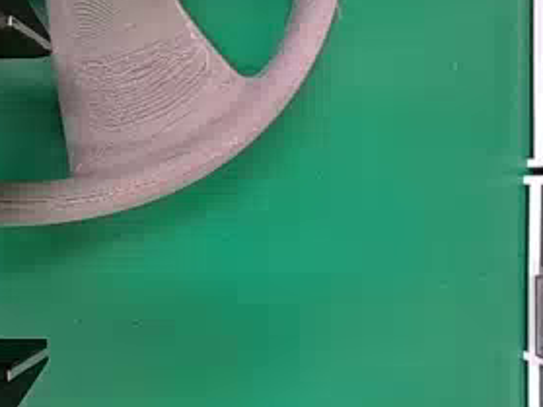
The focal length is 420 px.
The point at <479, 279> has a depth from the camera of 36.5 cm.
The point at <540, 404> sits 38.8 cm from the camera.
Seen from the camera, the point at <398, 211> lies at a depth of 33.2 cm.
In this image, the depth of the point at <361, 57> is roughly 31.3 cm.
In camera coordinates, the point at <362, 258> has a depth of 32.5 cm.
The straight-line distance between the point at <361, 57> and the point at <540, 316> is 27.4 cm.
